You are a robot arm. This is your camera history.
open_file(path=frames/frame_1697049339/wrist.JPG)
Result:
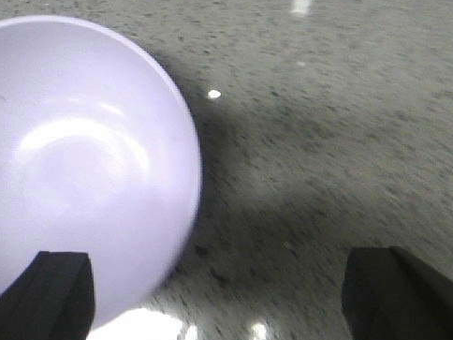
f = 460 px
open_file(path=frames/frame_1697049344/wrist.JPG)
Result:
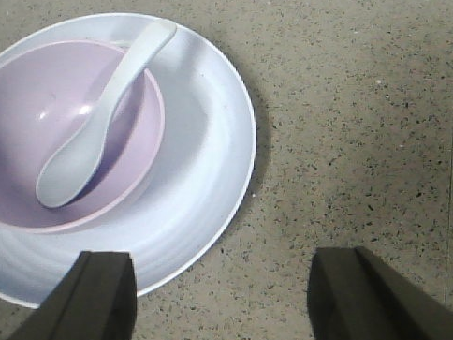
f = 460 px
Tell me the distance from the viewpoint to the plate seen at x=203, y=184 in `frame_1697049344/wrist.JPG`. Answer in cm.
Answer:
32.2 cm
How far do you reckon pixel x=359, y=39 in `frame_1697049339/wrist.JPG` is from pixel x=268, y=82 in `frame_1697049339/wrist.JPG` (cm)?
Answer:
5.6 cm
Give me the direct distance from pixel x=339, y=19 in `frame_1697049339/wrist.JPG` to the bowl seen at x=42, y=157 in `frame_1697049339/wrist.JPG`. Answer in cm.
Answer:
17.5 cm
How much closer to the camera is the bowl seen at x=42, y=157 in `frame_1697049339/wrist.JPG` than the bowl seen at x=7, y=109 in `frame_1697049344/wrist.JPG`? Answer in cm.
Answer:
9.3 cm
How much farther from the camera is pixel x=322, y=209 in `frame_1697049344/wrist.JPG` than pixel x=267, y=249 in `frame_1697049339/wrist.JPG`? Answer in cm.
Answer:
7.6 cm
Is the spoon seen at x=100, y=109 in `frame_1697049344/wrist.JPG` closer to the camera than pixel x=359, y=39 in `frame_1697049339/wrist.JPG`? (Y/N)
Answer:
N
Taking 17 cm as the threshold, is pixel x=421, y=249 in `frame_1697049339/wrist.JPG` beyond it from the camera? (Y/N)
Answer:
Y
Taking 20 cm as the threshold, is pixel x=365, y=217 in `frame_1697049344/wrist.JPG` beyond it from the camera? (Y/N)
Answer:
Y
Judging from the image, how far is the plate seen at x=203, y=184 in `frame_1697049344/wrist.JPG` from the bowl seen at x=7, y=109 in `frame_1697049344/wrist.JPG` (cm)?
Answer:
14.7 cm
